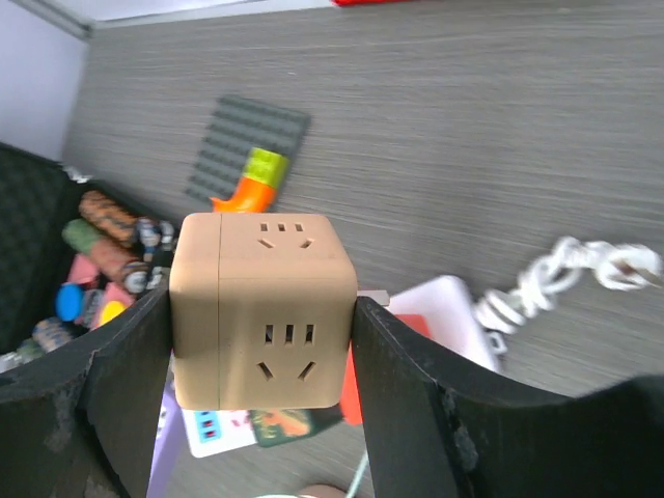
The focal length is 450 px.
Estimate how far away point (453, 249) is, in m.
0.359
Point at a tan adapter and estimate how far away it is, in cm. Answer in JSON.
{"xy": [261, 279], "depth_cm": 13.2}
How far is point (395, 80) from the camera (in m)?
0.406
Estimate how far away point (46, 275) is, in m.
0.645
